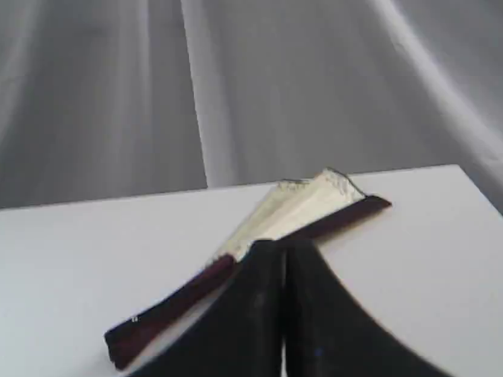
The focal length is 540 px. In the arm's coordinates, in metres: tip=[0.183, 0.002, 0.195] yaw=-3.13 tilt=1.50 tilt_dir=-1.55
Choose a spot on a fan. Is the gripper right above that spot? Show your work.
Fan: at (276, 225)
Where the gripper would land: below the picture
Error right in the picture ~ -0.023 m
Error up in the picture ~ 0.385 m
Picture right, in the arm's axes = (cos(yaw), sin(yaw)) = (cos(-3.13), sin(-3.13)) = (-1.000, -0.012)
Picture up, in the arm's axes = (-sin(yaw), cos(yaw)) = (0.012, -1.000)
Move = error right * picture right + error up * picture up = -0.023 * (-1.000, -0.012) + 0.385 * (0.012, -1.000) = (0.028, -0.385) m
Goal = tip + move = (0.183, 0.002) + (0.028, -0.385) = (0.211, -0.383) m
Length of the move = sqrt(0.028**2 + (-0.385)**2) = 0.386 m
Lined up (within 0.02 m)? 0.386 >= 0.02, so no
